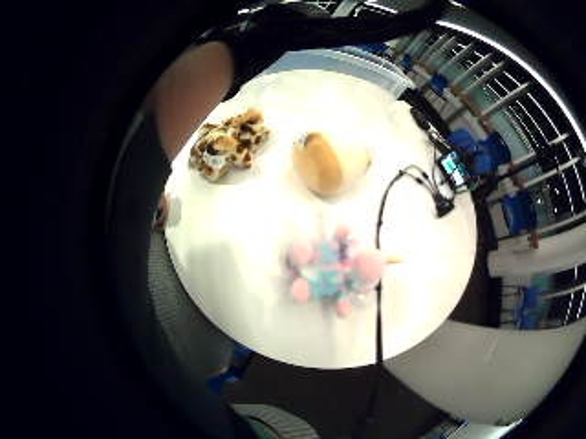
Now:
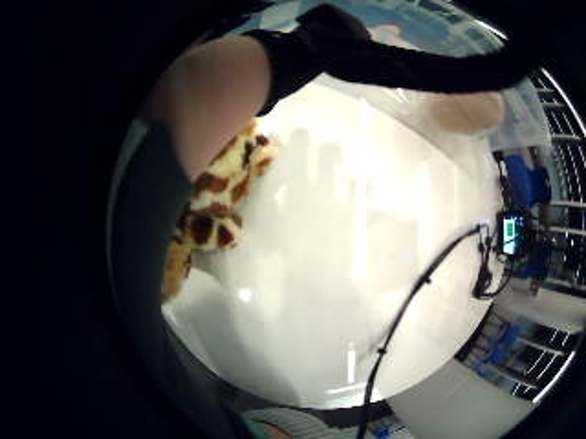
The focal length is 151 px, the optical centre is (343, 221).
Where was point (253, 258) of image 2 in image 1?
[256, 179]
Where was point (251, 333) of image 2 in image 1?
[246, 235]
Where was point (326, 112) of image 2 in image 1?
[289, 118]
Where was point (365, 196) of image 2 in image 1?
hidden
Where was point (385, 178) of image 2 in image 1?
hidden
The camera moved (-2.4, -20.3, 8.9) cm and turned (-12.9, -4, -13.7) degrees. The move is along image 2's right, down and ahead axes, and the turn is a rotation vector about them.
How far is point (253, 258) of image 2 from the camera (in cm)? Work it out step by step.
Match in image 1: (256, 179)
Lens distortion: too large to triangulate
Depth by eye ≈ 13.3 cm
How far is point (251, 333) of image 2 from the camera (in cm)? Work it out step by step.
Match in image 1: (246, 235)
Lens distortion: too large to triangulate
Depth by eye ≈ 12.9 cm
